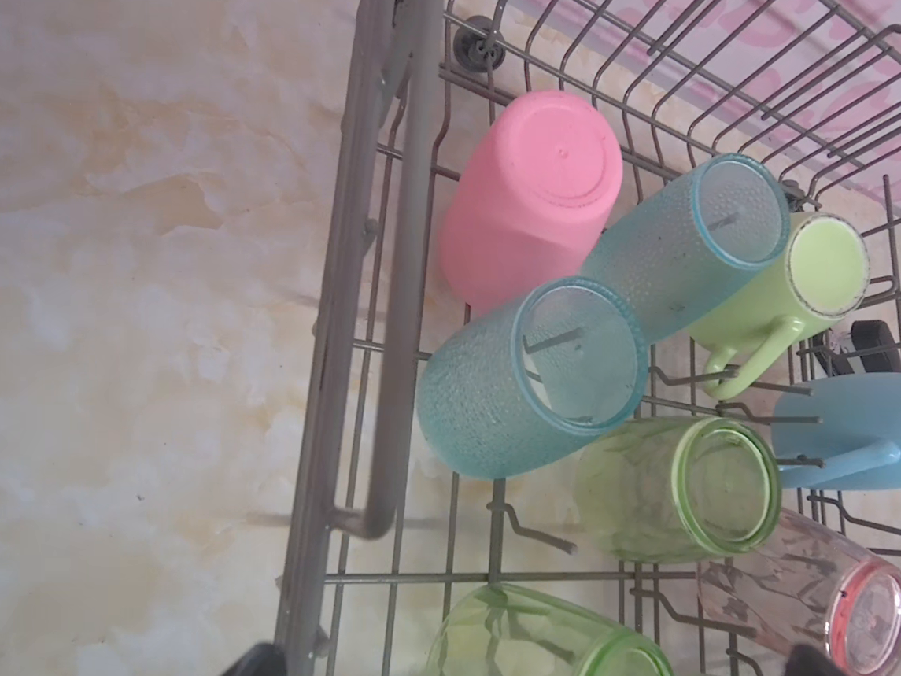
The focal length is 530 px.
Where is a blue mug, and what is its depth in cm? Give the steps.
Location: (891, 437)
Edge pixels: (873, 373), (873, 489)
Size in pixels = 489 - 373 = 116 px
Real size ≈ 7.2 cm
Distance = focal length * real size / size in pixels = 530 * 7.2 / 116 = 32.9 cm
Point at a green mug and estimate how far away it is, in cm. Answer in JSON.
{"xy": [803, 293], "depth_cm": 29.9}
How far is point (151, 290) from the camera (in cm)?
26.1
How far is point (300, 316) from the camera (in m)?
0.294
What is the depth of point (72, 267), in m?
0.247
